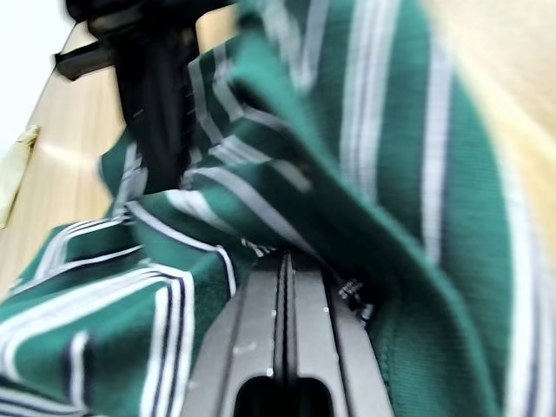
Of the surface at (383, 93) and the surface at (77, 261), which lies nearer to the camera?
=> The surface at (383, 93)
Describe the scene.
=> A crumpled green cloth with white and dark stripes fills most of the view, lying over a light wooden surface. Grey and black gripper fingers reach into its folds from the bottom of the photo. A blurry black object stands behind the cloth at the upper left, and a pale object sits at the left edge.
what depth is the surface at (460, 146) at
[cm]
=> 6.6cm
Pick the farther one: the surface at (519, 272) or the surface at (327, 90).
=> The surface at (327, 90)
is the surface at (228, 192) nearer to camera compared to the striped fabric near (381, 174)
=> Nope
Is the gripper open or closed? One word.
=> Closed
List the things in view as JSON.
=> ["green striped cloth", "gripper fingers", "black object with a stem", "light wooden surface", "pale object at the left edge"]
